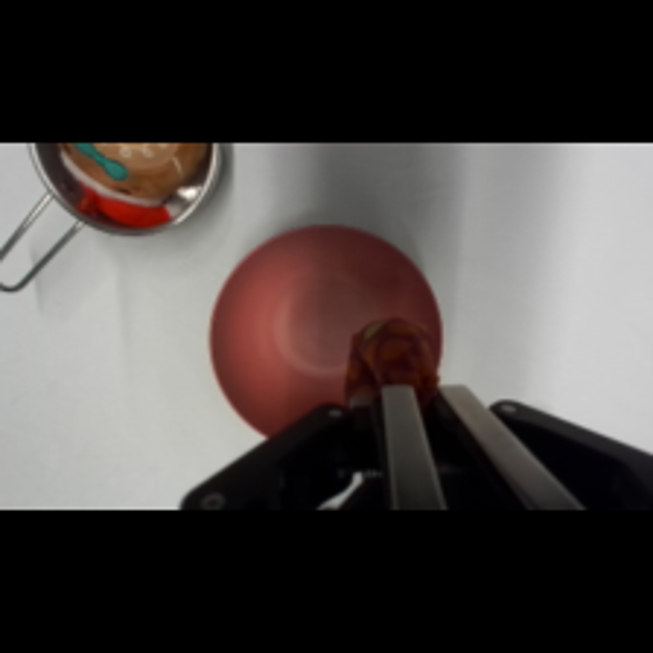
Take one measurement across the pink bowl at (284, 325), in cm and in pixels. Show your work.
True span ≈ 16.9 cm
Edge pixels: (214, 364), (418, 271)
Apparent span = √((418 − 214)² + (364 − 271)²) = 224 px
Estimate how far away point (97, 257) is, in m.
0.306
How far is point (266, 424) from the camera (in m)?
0.282
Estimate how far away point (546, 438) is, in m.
0.097
